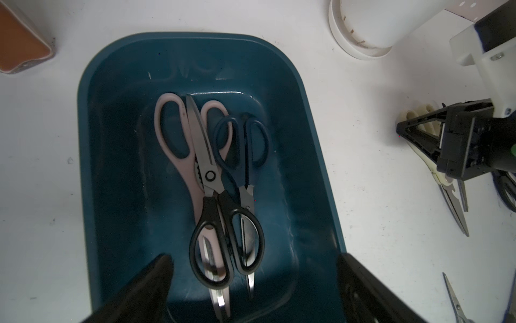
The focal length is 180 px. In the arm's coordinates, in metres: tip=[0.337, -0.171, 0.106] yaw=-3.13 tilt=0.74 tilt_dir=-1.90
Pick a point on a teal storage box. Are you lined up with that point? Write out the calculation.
Teal storage box: pixel (195, 42)
Going straight down, the gripper lands at: (232, 236)
Gap right in the image ≈ -0.039 m
Gap up in the image ≈ 0.145 m
Image right, in the arm's axes = (cos(yaw), sin(yaw)) = (cos(-3.13), sin(-3.13)) = (-1.000, -0.012)
Image up, in the arm's axes = (-sin(yaw), cos(yaw)) = (0.012, -1.000)
Move = gap right · image right + gap up · image up = -0.039 · (-1.000, -0.012) + 0.145 · (0.012, -1.000) = (0.041, -0.145) m
Goal = tip + move = (0.337, -0.171) + (0.041, -0.145) = (0.378, -0.316) m
Distance to move = √(0.041² + (-0.145)²) = 0.151 m
Lined up (within 0.02 m)? 0.151 ≥ 0.02, so no
